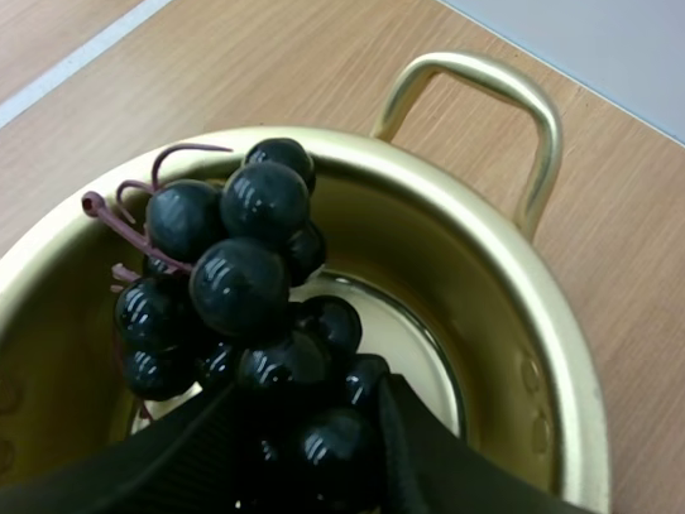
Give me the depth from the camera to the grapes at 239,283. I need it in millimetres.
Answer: 98 mm
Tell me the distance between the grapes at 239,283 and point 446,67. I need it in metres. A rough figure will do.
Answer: 0.08 m
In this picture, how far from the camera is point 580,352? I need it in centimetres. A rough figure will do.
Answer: 11 cm
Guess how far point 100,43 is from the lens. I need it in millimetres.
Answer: 262 mm
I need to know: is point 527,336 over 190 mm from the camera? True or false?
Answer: false
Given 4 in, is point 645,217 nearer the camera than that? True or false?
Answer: false
